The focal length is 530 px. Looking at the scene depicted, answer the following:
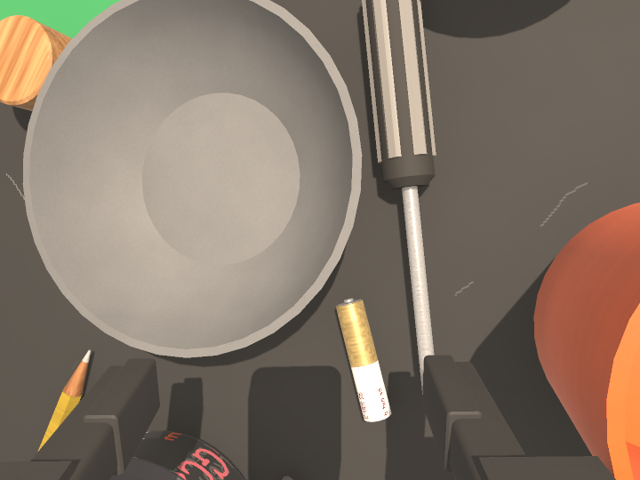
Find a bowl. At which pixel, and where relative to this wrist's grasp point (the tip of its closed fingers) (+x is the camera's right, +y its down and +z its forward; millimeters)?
(192,172), offset (-44, -66, 71)

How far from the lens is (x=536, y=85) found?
0.607 ft

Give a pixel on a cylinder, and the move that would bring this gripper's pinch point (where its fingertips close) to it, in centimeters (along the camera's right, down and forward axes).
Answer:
(26, 59), offset (-10.8, -11.0, 6.4)

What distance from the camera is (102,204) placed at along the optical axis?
21.4 cm

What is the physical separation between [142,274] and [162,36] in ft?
0.30

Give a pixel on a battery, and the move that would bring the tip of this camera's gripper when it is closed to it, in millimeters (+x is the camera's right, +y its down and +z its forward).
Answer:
(364, 360), offset (24, 5, 48)

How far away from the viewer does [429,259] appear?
196 millimetres

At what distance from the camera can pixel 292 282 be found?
7.34 inches

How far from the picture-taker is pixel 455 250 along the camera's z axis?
19.3 cm

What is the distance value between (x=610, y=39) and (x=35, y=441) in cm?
28.8

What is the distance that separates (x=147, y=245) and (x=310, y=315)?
0.07 m

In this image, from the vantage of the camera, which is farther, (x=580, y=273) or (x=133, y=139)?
(x=133, y=139)

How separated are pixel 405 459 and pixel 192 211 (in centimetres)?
12.8

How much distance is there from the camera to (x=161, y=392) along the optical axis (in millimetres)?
226

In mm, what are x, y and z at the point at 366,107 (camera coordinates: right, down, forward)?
(18, -51, 200)

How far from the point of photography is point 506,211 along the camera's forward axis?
0.19 meters

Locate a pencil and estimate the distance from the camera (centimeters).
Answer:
[68, 398], 22.7 centimeters

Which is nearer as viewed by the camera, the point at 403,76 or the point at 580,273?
the point at 580,273

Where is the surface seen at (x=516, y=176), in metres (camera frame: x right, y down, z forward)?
(0.070, -0.023, 0.188)

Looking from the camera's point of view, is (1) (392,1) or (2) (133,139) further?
(2) (133,139)

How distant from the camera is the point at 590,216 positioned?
0.18m

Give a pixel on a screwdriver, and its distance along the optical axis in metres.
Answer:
(404, 129), 0.178 metres
